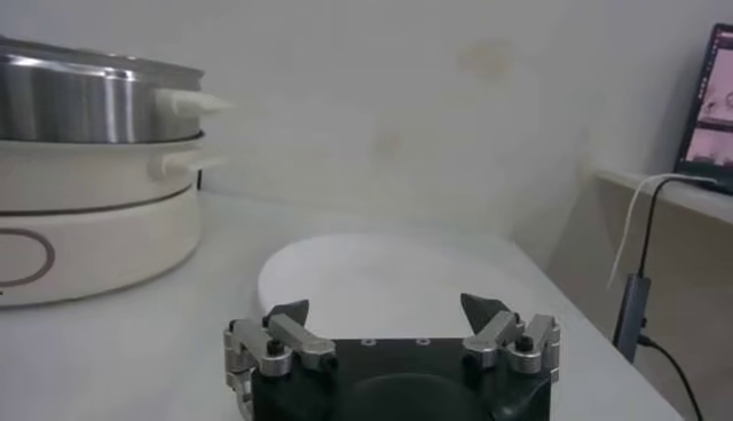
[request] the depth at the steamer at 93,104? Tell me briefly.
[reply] 313 mm, roughly.
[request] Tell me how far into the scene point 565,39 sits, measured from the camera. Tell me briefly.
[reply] About 651 mm from the camera.
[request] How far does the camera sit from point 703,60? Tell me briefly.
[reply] Roughly 655 mm from the viewpoint.
